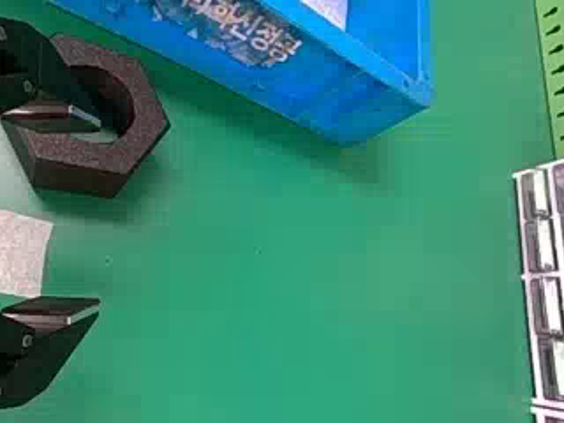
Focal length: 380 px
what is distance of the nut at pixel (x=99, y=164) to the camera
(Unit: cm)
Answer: 21.5 cm
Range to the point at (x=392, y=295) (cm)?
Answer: 40.0 cm
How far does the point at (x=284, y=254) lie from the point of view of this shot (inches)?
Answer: 13.3 in
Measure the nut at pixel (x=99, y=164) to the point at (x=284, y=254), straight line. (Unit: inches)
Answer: 6.9 in
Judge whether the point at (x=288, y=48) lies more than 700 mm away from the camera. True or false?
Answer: false
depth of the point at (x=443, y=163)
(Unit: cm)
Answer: 51.1 cm
